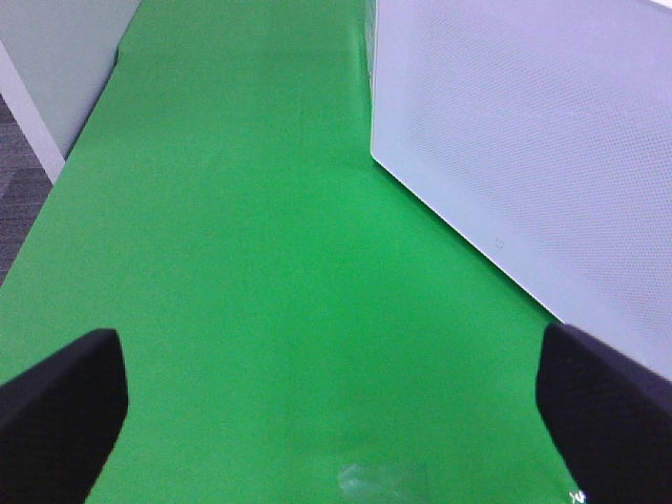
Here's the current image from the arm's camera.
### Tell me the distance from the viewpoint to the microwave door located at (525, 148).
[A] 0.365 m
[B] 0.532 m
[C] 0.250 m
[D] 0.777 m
A

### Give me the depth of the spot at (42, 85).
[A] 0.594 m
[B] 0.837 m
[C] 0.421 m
A

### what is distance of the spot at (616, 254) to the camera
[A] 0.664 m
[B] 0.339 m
B

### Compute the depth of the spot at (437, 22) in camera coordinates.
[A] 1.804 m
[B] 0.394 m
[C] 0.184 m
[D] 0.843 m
B

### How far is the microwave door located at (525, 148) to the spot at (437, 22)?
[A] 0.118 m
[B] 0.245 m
A

